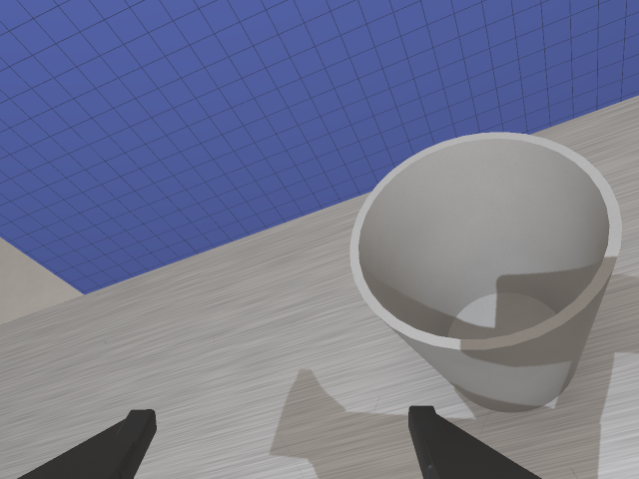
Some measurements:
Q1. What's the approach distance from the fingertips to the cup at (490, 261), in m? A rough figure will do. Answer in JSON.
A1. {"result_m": 0.08}

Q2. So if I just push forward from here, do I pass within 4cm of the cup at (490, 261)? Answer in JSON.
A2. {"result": false}

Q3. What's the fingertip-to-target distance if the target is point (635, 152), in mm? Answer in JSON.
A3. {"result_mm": 215}

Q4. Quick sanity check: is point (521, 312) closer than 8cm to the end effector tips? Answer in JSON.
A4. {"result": false}

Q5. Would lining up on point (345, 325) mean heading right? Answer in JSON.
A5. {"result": true}

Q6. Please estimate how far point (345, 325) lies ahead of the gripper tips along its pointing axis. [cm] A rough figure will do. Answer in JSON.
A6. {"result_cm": 11}

